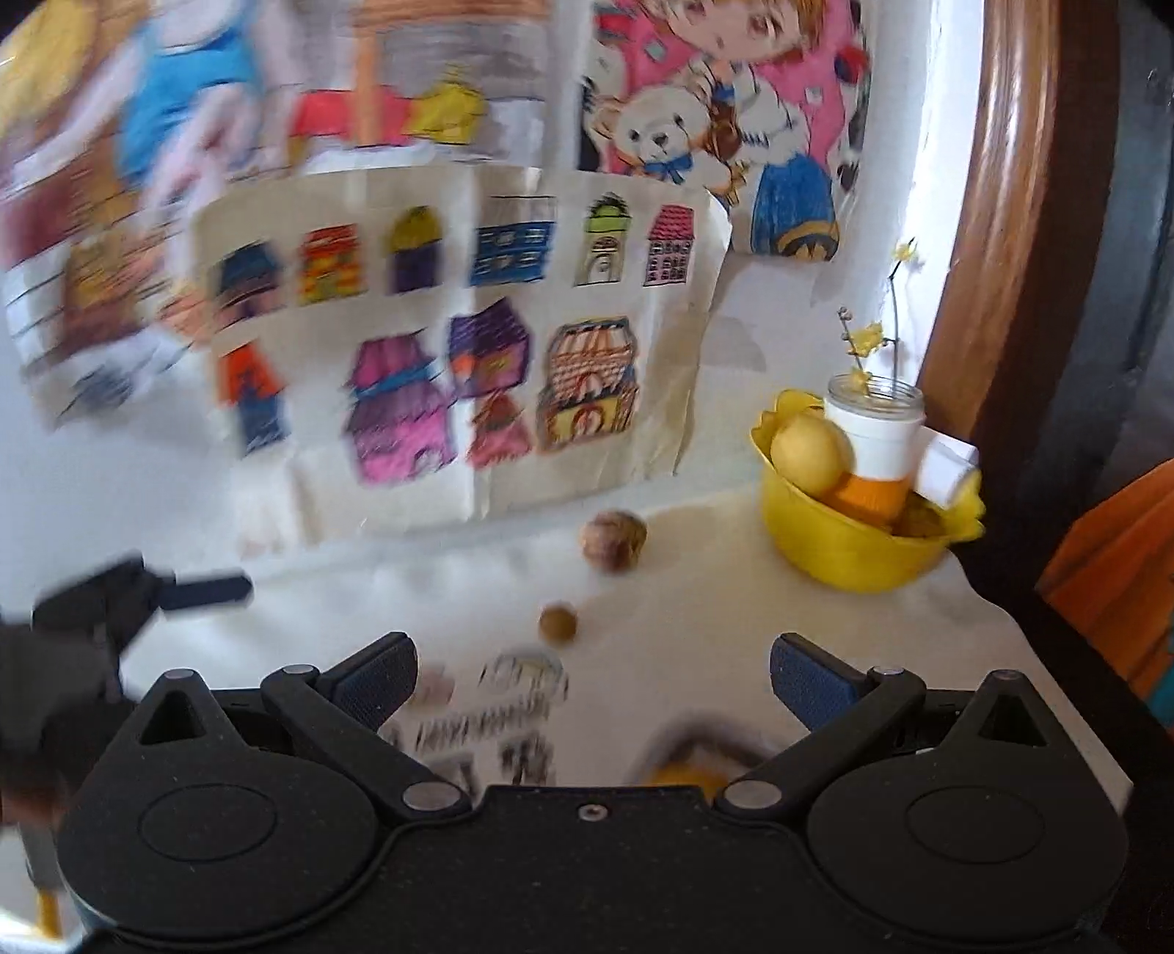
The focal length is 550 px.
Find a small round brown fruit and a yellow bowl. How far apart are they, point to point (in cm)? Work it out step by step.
Small round brown fruit: pixel (613, 538), depth ≈ 40.9 cm
Yellow bowl: pixel (833, 548), depth ≈ 38.2 cm
Difference in the image plane ≈ 16.5 cm
Depth difference = 40.9 - 38.2 = 2.7 cm
Distance = sqrt(difference in the image plane^2 + depth difference^2) = sqrt(16.5^2 + 2.7^2) = 16.7 cm
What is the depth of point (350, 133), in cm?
23.6
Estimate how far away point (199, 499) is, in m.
0.328
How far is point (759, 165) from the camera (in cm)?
33.8
